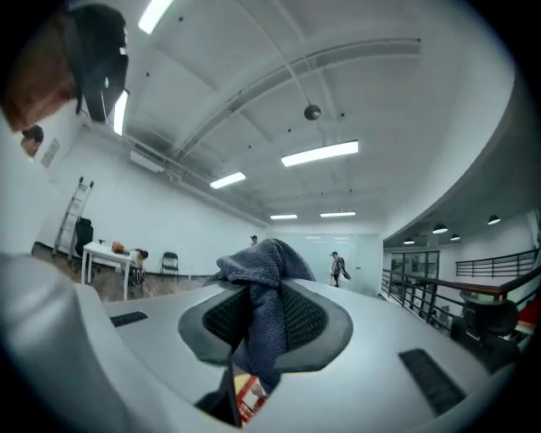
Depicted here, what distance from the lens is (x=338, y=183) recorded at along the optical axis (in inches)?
152.78

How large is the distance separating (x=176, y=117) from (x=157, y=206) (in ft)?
8.107

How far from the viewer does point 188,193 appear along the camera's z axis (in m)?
3.871

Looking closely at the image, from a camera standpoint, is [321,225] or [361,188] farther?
[321,225]

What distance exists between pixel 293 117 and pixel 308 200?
3.701m

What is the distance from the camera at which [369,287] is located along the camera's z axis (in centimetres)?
355.7

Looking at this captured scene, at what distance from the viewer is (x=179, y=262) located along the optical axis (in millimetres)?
3430

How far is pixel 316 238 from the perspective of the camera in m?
5.495

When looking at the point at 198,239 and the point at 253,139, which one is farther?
the point at 198,239

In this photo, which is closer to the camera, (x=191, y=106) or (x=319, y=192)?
(x=191, y=106)

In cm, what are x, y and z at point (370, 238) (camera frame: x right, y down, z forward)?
(400.1, 89.0, 417.8)

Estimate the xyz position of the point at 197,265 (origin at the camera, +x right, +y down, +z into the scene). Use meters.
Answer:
(-2.421, 1.737, 3.895)

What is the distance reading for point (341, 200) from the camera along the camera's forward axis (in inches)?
185.47

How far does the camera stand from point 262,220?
6197 mm

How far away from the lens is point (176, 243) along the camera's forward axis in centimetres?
341.5

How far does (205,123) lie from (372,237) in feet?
20.415

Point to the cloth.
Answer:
(258,296)

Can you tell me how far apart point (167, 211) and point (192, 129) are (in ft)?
8.060
